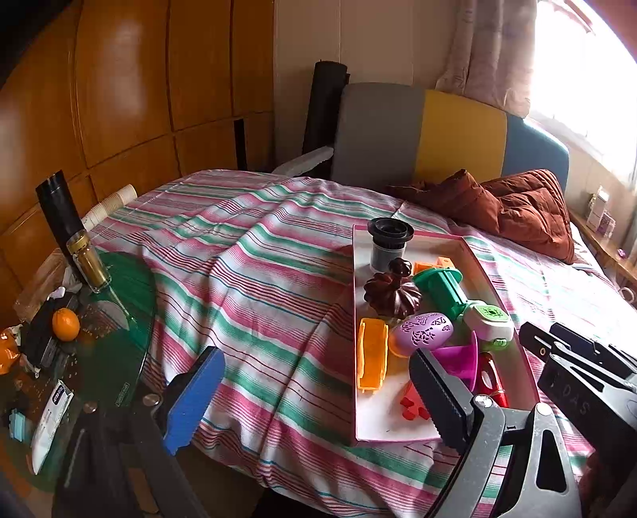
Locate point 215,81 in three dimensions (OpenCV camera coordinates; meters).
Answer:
(-0.453, -0.885, 0.761)

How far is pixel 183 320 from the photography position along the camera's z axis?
0.809 ft

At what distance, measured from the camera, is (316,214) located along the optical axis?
0.45 meters

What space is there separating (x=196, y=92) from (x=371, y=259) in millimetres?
1023

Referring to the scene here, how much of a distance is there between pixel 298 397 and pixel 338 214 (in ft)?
1.13

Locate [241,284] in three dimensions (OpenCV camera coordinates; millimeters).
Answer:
(-98, 7, 309)

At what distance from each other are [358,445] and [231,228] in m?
0.39

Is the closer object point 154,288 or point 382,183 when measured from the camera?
point 154,288

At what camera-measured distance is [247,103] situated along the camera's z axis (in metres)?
1.01

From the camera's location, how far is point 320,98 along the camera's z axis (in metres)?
0.96

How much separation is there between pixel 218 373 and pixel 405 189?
0.54 meters

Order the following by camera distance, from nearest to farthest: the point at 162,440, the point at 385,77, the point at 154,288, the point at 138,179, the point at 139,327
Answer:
the point at 162,440 → the point at 139,327 → the point at 154,288 → the point at 138,179 → the point at 385,77

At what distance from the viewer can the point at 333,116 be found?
98.9 cm

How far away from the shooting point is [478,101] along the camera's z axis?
0.66 metres

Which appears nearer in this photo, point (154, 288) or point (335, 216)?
point (154, 288)

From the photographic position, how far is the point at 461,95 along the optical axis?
727 millimetres

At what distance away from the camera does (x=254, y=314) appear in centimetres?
26.9
